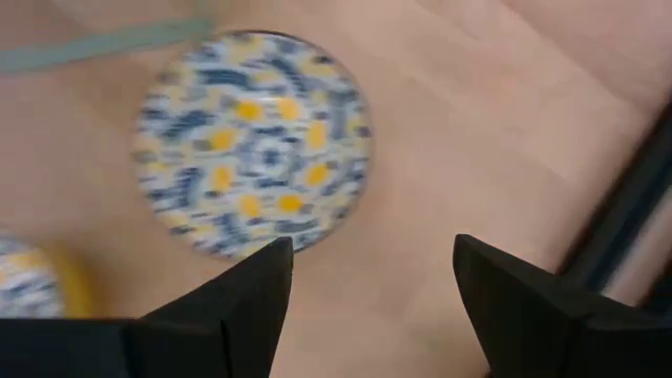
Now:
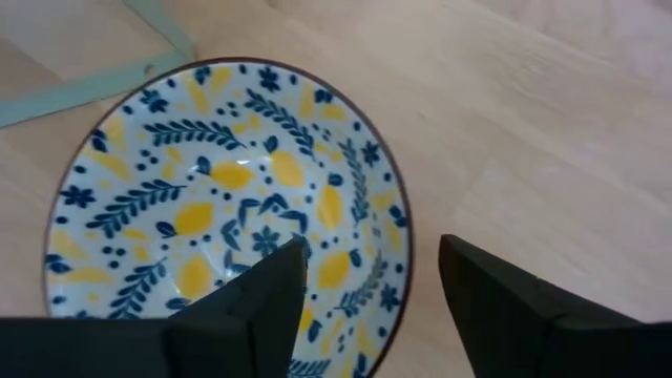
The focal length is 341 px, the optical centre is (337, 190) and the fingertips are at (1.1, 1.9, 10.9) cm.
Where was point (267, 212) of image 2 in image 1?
[274, 135]
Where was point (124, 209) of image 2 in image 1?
[179, 128]
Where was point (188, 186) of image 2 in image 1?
[221, 116]
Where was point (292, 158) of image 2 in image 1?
[295, 100]
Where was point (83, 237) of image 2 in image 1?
[154, 144]
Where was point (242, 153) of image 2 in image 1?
[260, 95]
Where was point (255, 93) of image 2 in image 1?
[275, 55]
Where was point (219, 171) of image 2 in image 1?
[244, 107]
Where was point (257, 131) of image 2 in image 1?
[272, 81]
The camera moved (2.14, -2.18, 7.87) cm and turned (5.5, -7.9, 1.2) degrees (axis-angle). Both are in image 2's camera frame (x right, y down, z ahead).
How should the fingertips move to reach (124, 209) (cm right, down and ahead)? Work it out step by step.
In image 1: (179, 128)
Lens distortion: small
Without the rotation = (179, 128) rotated by (-5.5, 7.9, -1.2) degrees = (234, 166)
Disparity in x = 234 - 124 = 110 px
Pixels from centre = 234 - 337 = -103 px
Depth = (focal length × move right - pixels from centre × move ahead) / disparity = (341 × 2.14 - (-103) × 7.87) / 110 = (729.74 - (-810.61)) / 110 = 1540.35 / 110 = 14.0 cm
Right of the camera ≈ -8.9 cm
Down from the camera ≈ 0.8 cm
From the fingertips = (right, down, depth) - fingertips = (-8.9, 0.8, 14.0) - (1.1, 1.9, 10.9) = (-10.0, -1.1, 3.1) cm
If I closed now, would that point be between the fingertips? no
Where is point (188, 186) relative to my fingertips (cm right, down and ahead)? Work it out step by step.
In image 1: (221, 116)
Lens distortion: small
Without the rotation = (221, 116) rotated by (-5.5, 7.9, -1.2) degrees = (272, 154)
Disparity in x = 272 - 188 = 84 px
Pixels from centre = 272 - 337 = -65 px
Depth = (focal length × move right - pixels from centre × move ahead) / disparity = (341 × 2.14 - (-65) × 7.87) / 84 = (729.74 - (-511.55)) / 84 = 1241.29 / 84 = 14.8 cm
Right of the camera = (x - centre x) × depth / focal length = (188 - 337) × 14.8 / 341 = -6.5 cm
Down from the camera = (y - centre y) × depth / focal length = (186 - 190) × 14.8 / 341 = -0.2 cm
From the fingertips = (right, down, depth) - fingertips = (-6.5, -0.2, 14.8) - (1.1, 1.9, 10.9) = (-7.6, -2.1, 3.9) cm
If I closed now, would that point be between the fingertips? no
